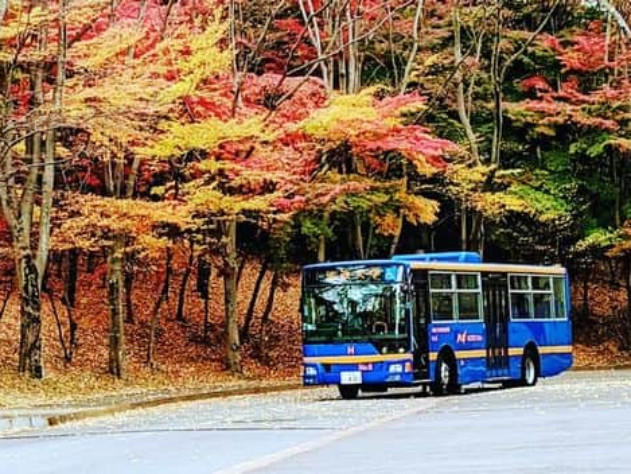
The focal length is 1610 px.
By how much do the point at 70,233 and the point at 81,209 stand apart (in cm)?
91

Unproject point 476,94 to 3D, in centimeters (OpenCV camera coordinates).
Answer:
(453, -398, 4527)

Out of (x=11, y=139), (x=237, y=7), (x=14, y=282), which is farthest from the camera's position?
(x=14, y=282)

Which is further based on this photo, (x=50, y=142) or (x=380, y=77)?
(x=380, y=77)

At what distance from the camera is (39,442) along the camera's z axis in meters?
19.4

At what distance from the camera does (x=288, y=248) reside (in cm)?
4741

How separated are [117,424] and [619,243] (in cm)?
2523

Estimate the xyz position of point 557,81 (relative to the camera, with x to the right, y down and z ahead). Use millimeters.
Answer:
(7073, -4533, 47106)

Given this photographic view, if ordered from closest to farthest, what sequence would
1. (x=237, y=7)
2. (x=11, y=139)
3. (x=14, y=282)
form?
(x=11, y=139) → (x=237, y=7) → (x=14, y=282)

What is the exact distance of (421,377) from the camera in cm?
3161

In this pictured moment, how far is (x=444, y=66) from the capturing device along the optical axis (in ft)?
143

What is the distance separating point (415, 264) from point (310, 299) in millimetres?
2244

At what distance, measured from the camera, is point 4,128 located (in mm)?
31954

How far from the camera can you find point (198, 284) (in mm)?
50466

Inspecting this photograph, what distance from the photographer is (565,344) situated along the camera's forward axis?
3948cm

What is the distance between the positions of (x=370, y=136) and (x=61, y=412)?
12398 mm

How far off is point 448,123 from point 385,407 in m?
20.0

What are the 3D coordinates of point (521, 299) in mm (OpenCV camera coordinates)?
(4675, 1420, 36450)

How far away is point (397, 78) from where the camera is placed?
4236 centimetres

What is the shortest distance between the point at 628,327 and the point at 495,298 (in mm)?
16989

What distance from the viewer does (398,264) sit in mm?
31642

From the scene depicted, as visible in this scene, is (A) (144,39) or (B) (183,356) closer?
(A) (144,39)
